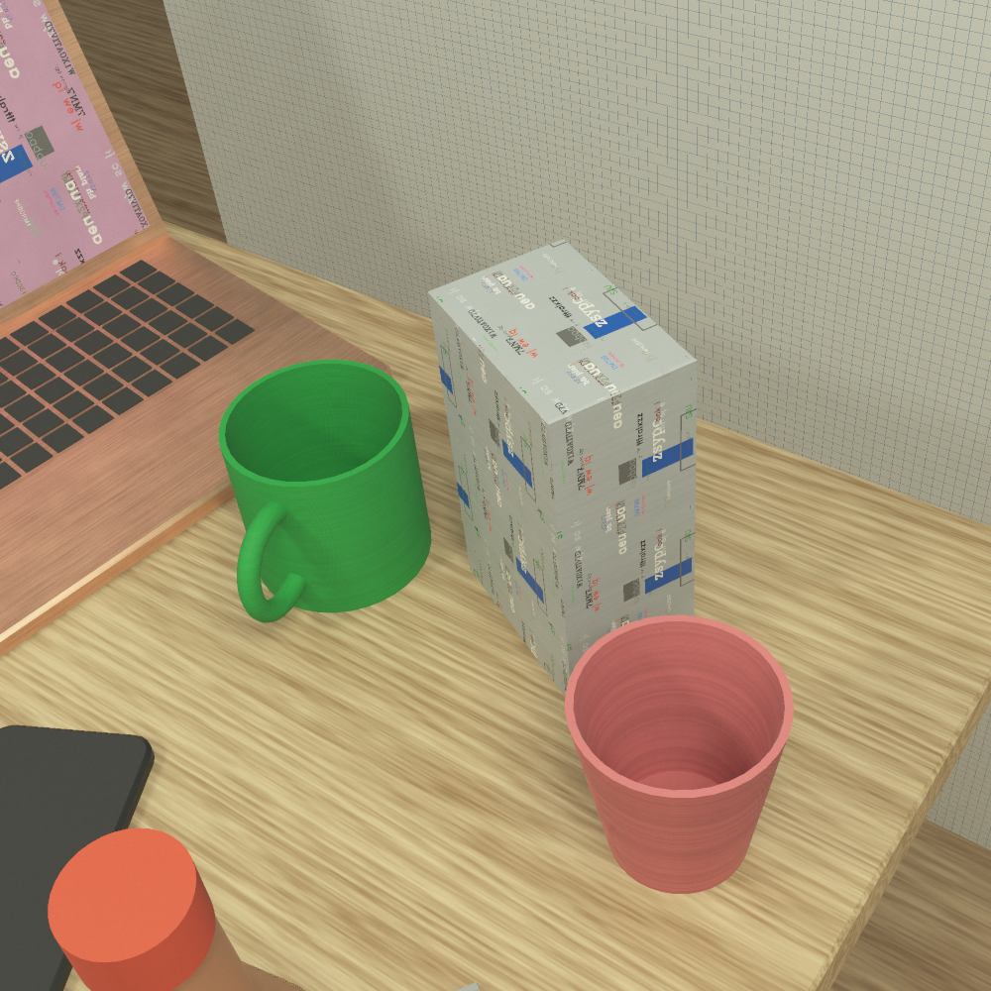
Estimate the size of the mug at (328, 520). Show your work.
Real size ≈ 11.6 cm
Edges: (306, 362), (341, 611)
Apparent size = √((341 - 306)² + (611 - 362)²) = 251 px
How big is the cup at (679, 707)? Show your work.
Real size ≈ 10.0 cm
Edges: (648, 617), (735, 870)
Apparent size = √((735 - 648)² + (870 - 617)²) = 268 px
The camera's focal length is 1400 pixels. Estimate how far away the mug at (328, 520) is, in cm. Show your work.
Distance = focal length · real size / apparent size = 1400 · 11.6 / 251 = 64.7 cm
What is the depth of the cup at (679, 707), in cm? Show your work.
Distance = focal length · real size / apparent size = 1400 · 10.0 / 268 = 52.2 cm
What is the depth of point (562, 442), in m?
0.489
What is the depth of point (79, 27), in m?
2.719
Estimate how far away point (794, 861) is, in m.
0.529
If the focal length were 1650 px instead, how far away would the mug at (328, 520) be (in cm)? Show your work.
Distance = focal length · real size / apparent size = 1650 · 11.6 / 251 = 76.3 cm
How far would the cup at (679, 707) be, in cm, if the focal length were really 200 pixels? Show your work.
Distance = focal length · real size / apparent size = 200 · 10.0 / 268 = 7.5 cm
